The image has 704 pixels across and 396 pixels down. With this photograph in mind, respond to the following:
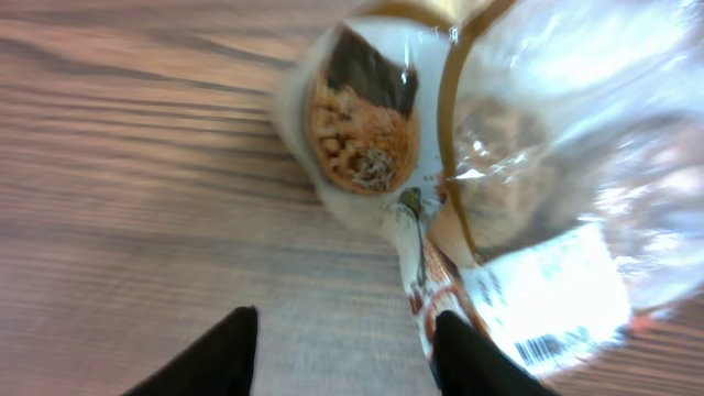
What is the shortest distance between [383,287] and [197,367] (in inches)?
2.88

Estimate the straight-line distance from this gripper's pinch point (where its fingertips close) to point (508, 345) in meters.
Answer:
0.045

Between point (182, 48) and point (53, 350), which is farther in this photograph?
point (53, 350)

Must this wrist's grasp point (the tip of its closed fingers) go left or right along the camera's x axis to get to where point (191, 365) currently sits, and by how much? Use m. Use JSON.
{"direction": "left", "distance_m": 0.028}

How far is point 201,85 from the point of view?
111 mm

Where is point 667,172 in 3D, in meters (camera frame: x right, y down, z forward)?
(0.101, -0.008, 0.112)

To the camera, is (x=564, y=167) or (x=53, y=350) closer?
(x=564, y=167)

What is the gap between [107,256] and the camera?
0.411 ft

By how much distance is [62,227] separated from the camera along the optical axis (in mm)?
123

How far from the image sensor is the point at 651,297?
0.400 ft

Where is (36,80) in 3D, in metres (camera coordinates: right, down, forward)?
(-0.099, -0.037, 0.112)

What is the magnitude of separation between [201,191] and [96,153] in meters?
0.037

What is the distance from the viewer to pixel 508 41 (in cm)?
9.6

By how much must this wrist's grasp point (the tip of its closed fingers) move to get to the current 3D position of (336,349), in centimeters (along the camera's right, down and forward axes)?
(-0.5, 2.1, 3.6)

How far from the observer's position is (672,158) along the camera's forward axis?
111mm

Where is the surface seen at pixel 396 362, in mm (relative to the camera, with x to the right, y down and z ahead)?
(18, 61, 131)

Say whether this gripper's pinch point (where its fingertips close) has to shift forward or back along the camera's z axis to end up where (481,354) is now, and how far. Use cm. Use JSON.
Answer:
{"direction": "back", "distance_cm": 2.7}

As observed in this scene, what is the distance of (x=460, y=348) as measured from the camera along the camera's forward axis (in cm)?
7.2

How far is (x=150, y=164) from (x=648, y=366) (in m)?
0.189

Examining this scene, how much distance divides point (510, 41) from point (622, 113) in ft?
0.144

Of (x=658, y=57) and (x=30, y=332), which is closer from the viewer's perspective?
(x=658, y=57)

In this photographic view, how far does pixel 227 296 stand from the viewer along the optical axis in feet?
0.417

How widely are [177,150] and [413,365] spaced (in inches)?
4.41

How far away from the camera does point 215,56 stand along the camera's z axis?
10.9 centimetres
